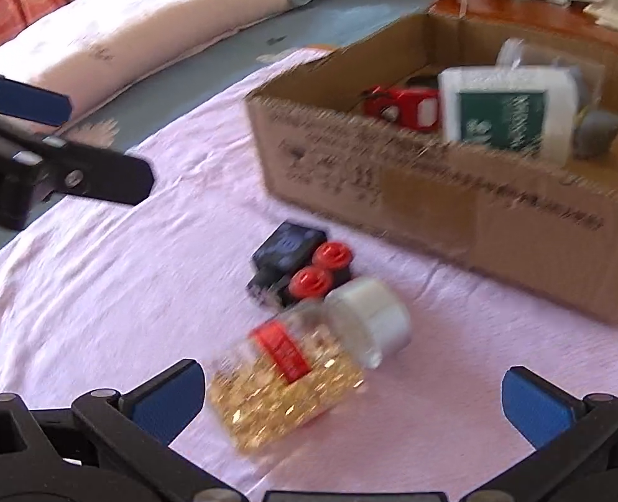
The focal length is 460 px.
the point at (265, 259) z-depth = 240 millimeters
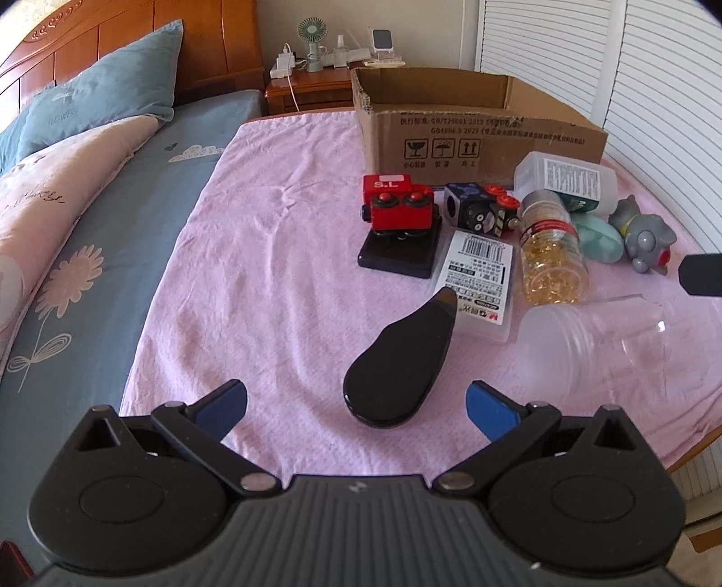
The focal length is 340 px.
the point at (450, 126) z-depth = 242 millimeters
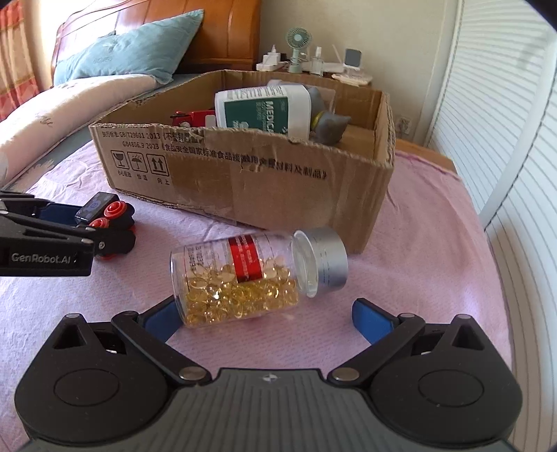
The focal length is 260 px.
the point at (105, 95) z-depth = 610 millimeters
